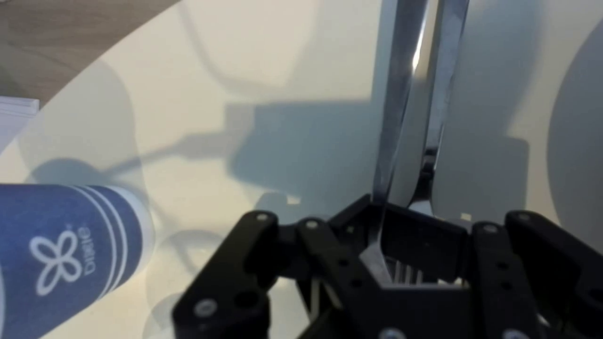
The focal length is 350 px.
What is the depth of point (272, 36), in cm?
19.0
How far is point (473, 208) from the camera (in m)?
0.167
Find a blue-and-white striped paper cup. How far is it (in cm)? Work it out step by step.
Position in the image: (78, 234)
Opposite edges: (77, 186), (77, 312)
Apparent size = 312 - 186 = 126 px
Physical size ≈ 6.1 cm
Distance = focal length * physical size / apparent size = 350 * 6.1 / 126 = 16.9 cm
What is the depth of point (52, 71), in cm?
122.1
